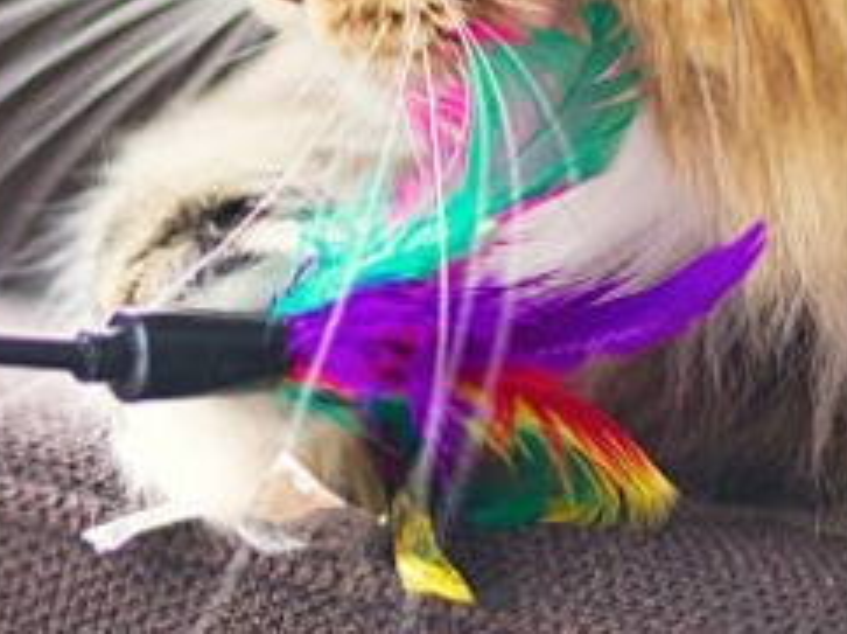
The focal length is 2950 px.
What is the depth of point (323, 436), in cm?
47.7
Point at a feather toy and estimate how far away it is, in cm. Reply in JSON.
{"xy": [484, 327], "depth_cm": 48.8}
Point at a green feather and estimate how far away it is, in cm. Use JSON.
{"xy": [505, 159], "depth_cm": 50.9}
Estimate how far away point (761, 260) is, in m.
0.50
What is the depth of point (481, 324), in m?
0.49
